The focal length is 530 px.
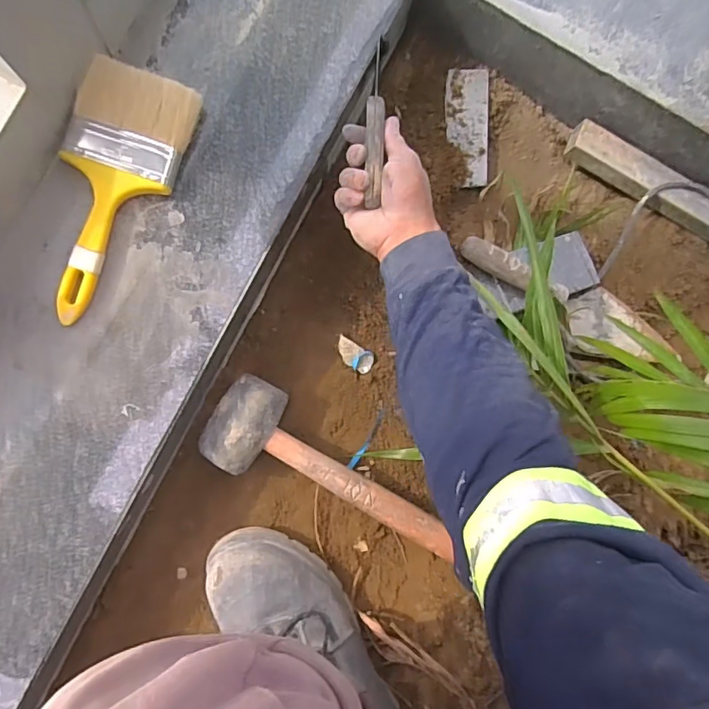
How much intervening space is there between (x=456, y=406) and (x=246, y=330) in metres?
0.293

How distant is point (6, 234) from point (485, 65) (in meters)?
0.544

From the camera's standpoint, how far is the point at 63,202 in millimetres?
475

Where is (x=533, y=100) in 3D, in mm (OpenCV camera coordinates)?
(215, -306, 635)

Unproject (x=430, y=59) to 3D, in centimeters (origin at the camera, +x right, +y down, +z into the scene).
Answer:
(9.0, -35.3, 63.1)

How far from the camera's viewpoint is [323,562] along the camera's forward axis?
55.7 centimetres

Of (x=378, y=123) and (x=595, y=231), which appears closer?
(x=378, y=123)

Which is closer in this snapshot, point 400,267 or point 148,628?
point 400,267

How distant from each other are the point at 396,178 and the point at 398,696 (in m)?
0.513

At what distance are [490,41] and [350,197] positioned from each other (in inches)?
10.63

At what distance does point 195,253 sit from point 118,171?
0.093 metres

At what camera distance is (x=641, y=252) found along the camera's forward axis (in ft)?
2.153

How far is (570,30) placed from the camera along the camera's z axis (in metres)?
0.552

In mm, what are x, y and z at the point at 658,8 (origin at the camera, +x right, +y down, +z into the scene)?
(324, -368, 561)

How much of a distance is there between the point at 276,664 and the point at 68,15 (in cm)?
47.1

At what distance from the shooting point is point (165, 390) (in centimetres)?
48.4

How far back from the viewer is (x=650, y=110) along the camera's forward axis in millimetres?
572

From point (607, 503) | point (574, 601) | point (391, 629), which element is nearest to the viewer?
point (574, 601)

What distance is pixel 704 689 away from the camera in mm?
156

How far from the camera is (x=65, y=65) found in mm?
433

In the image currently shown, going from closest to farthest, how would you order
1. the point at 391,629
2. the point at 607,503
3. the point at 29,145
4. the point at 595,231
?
the point at 607,503 → the point at 29,145 → the point at 391,629 → the point at 595,231

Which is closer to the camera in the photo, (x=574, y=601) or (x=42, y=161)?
(x=574, y=601)

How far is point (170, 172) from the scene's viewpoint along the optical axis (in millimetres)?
476
